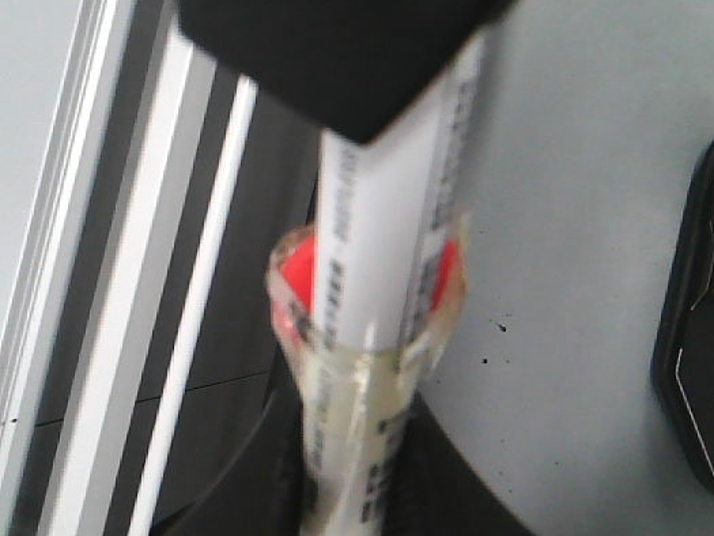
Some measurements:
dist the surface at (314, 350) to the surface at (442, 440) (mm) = 24
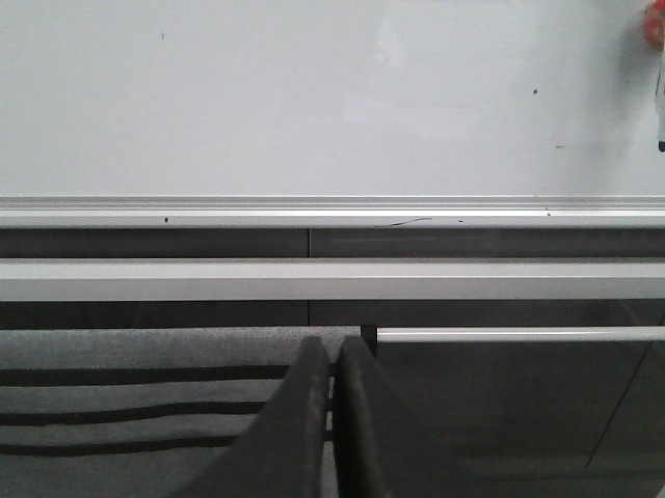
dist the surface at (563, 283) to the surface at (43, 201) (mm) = 308
